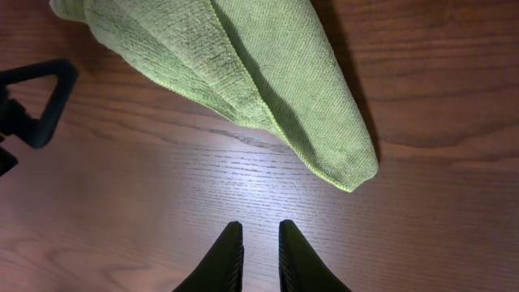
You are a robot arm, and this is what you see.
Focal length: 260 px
(1) Is the fingertip distance to the cloth @ (x=238, y=53) shorter than 300 millimeters? Format: JSON
Solution: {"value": true}
